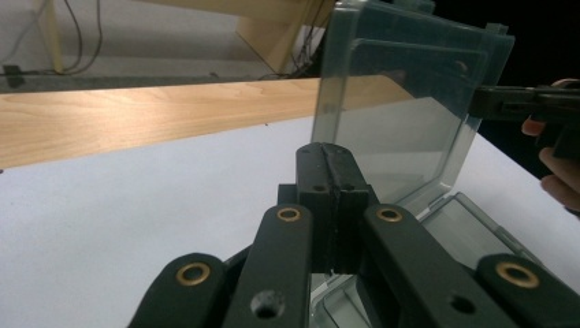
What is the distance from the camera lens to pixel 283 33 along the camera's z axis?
1808mm

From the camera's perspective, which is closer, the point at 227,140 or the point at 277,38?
the point at 227,140

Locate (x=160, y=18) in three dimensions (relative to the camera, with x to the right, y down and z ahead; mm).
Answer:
(-817, -923, 1865)

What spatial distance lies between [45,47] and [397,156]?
5.429 feet

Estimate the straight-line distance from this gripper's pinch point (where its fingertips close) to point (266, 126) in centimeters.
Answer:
19.9

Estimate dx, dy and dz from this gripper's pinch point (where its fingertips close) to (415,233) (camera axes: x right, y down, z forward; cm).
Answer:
(1.9, 1.4, -4.4)

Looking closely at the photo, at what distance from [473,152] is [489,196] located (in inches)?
3.92

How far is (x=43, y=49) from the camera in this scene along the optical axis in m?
1.292

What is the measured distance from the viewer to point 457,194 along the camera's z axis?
267 millimetres

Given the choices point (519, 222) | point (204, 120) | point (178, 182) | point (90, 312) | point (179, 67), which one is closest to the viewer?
point (90, 312)

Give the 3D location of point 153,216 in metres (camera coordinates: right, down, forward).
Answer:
(-0.088, 0.034, 0.190)

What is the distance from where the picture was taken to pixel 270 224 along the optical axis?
7.1 centimetres

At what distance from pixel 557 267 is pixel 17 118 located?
52.8cm

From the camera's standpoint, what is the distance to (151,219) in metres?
0.188

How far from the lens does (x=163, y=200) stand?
0.202 meters

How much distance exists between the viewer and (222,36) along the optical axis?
2.016 m

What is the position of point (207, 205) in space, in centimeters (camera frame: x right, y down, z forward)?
(-5.9, 3.0, 21.1)

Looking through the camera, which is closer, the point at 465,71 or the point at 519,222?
the point at 465,71

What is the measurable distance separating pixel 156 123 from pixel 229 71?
157.8 centimetres

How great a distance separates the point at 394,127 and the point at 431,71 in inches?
1.73

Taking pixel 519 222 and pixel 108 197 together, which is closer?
pixel 108 197

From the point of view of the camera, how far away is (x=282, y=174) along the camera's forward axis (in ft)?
0.861

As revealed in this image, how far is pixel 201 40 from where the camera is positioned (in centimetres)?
187.3

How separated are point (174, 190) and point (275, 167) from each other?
0.090 m

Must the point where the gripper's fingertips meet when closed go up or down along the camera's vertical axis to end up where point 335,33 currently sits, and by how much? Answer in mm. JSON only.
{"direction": "up", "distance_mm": 57}

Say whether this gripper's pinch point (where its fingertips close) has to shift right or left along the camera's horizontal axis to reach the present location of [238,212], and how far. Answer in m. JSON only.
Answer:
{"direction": "left", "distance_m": 0.047}

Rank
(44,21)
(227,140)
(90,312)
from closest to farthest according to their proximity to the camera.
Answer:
(90,312) → (227,140) → (44,21)
